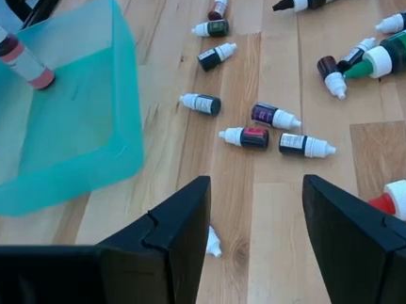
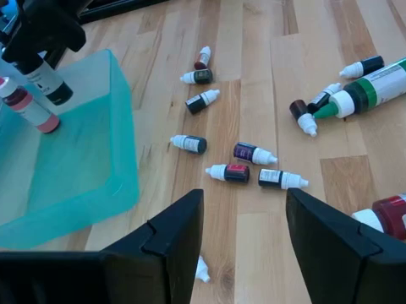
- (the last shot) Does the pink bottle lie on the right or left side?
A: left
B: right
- A
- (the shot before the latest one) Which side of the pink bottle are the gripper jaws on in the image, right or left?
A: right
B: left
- A
